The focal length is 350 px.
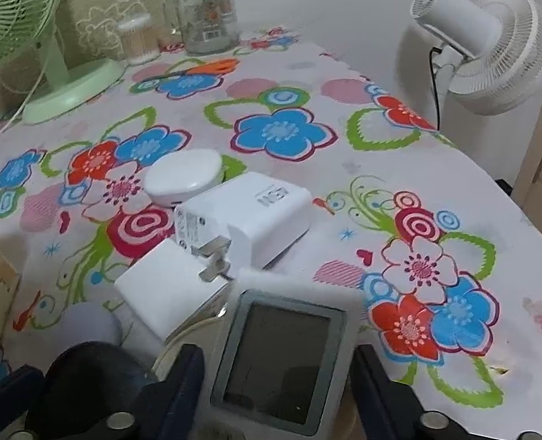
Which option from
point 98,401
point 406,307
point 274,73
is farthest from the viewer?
point 274,73

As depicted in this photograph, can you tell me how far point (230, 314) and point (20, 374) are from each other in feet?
0.330

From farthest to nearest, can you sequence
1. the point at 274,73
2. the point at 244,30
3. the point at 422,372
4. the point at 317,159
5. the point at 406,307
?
the point at 244,30, the point at 274,73, the point at 317,159, the point at 406,307, the point at 422,372

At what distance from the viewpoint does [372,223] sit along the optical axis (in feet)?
0.637

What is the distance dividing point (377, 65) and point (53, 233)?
70.9cm

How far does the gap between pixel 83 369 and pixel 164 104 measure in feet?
0.966

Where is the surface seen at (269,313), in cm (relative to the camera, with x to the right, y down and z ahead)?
(0.0, 2.9, 10.7)

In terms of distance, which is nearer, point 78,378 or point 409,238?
point 78,378

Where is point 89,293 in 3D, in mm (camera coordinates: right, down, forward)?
(-105, 40, 180)

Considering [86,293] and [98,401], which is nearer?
[98,401]

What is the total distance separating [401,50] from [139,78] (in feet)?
1.851

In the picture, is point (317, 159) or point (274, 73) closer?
point (317, 159)

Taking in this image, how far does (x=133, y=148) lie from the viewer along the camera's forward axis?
11.28 inches

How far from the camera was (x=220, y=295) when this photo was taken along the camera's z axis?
146 millimetres

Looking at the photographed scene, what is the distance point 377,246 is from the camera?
18.2cm

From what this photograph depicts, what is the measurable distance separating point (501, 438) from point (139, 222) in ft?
0.761

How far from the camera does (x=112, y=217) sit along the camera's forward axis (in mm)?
225

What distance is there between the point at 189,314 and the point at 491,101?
0.625 meters

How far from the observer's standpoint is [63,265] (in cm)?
19.8

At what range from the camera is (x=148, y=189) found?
0.715ft

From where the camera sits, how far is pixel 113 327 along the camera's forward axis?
155mm

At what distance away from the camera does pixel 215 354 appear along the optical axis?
0.341ft

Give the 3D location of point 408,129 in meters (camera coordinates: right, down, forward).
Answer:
(0.111, -0.076, 0.265)
